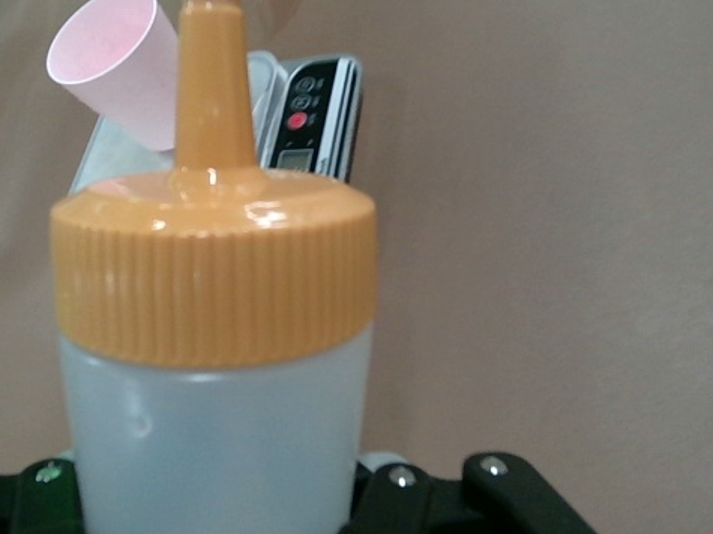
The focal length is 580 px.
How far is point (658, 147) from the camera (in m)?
0.29
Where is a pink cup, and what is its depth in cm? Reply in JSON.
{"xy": [105, 42], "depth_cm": 35.9}
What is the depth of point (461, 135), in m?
0.34
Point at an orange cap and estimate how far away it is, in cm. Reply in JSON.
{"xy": [215, 261], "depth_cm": 6.6}
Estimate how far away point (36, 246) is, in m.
0.45
